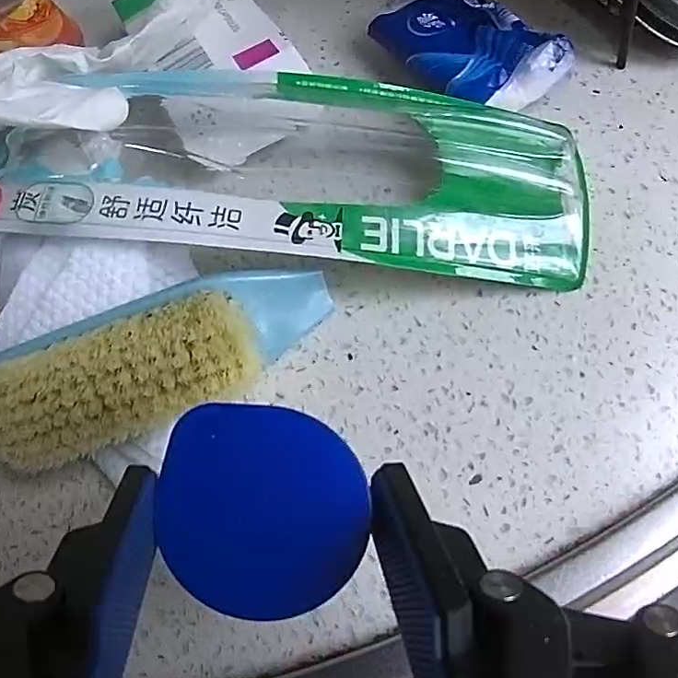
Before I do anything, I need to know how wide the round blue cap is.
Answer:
41 mm
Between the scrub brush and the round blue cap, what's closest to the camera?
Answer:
The round blue cap
